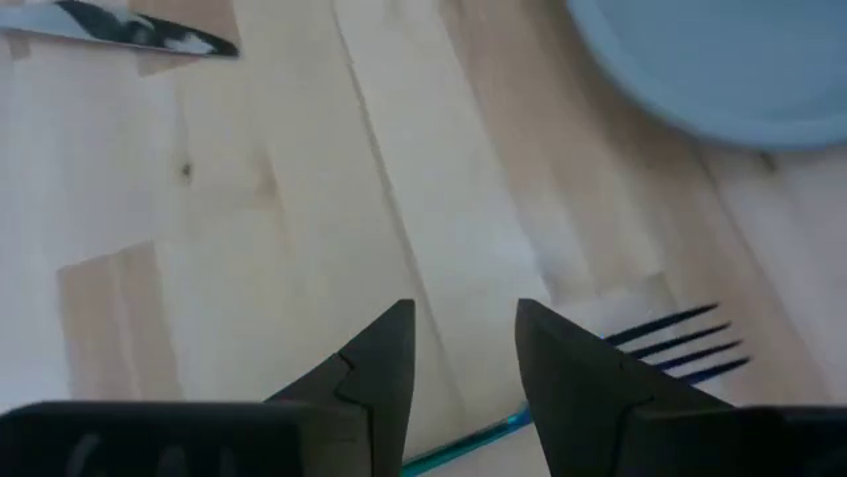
Q: i need the depth for the tines located at (675, 342)
Give it in centimeters. Digits only. Not visible? Then just say "can't see it".
A: 15.3
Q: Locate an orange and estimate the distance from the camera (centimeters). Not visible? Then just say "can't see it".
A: can't see it
